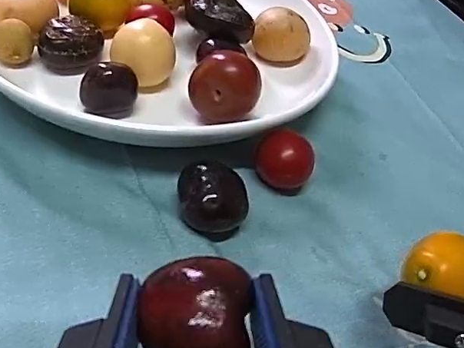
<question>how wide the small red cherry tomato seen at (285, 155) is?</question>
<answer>About 3.1 centimetres</answer>
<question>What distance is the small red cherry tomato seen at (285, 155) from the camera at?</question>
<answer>About 23.4 centimetres</answer>
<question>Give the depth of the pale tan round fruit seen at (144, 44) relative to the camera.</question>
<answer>About 25.9 centimetres</answer>
